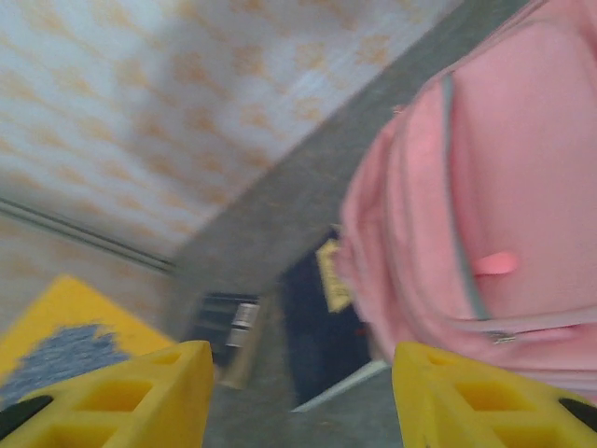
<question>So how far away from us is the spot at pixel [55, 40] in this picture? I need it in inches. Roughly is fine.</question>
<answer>20in</answer>
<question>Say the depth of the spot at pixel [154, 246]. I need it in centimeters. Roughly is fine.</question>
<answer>91cm</answer>
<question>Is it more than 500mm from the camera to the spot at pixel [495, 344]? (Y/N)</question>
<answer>N</answer>
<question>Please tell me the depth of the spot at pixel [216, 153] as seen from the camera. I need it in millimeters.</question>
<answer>691mm</answer>
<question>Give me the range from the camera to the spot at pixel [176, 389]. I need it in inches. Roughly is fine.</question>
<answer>3in</answer>
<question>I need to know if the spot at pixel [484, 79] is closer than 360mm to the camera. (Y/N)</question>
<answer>Y</answer>
